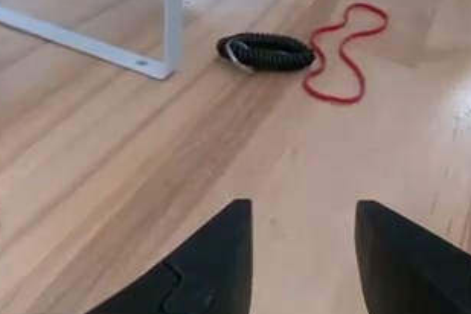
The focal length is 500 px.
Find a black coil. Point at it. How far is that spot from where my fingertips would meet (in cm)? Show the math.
Where the fingertips would meet: at (307, 226), depth ≈ 11.0 cm
Black coil: at (269, 52), depth ≈ 30.2 cm
Ahead = object depth − fingertip depth = 30.2 − 11.0 = 19.2 cm
Right of the fingertips ≈ -0.6 cm
Down from the fingertips ≈ -7.2 cm
Distance = √(ahead² + right² + down²) = √(19.2² + (-0.6)² + (-7.2)²) = 20.5 cm
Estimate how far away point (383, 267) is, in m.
0.087
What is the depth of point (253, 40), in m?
0.311
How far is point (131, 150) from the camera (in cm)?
23.4
